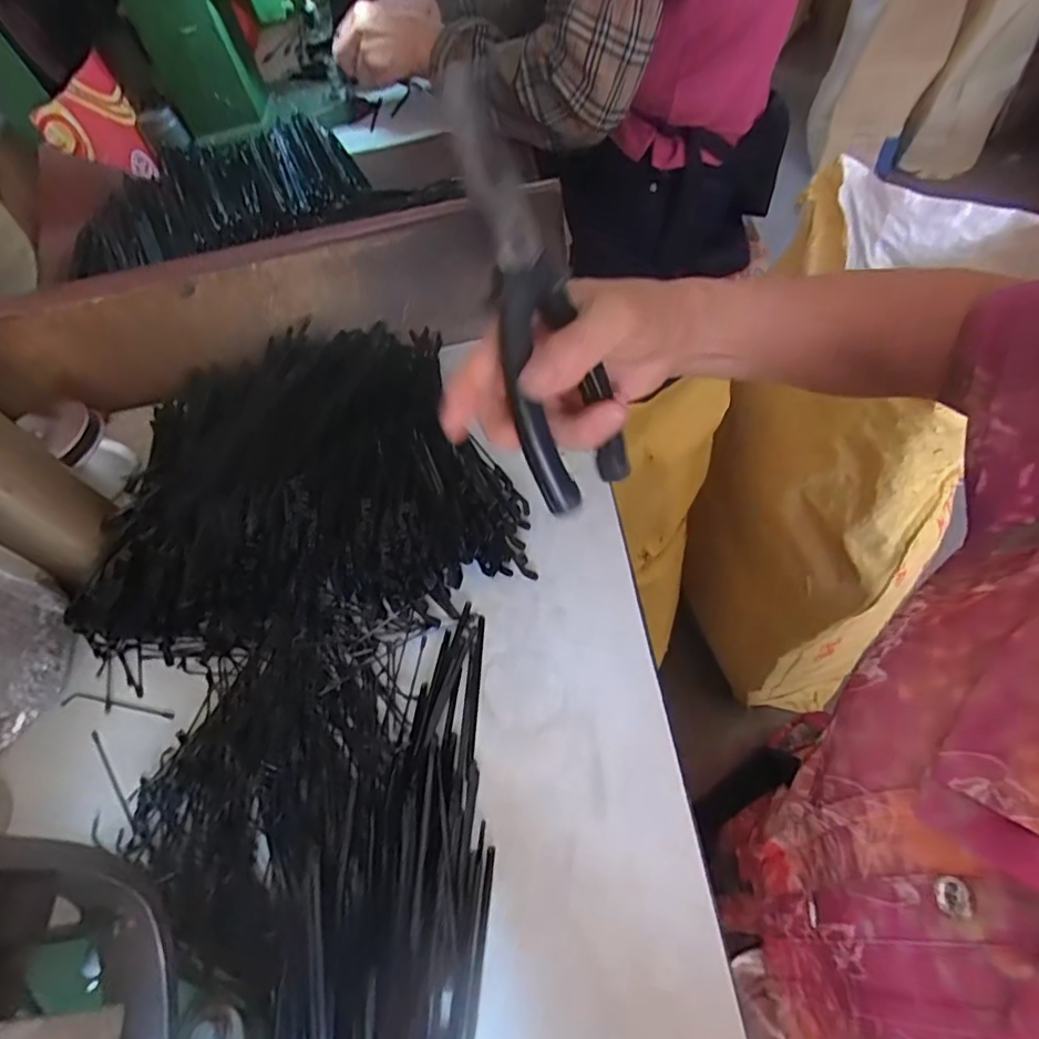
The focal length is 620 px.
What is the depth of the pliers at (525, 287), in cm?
25.7
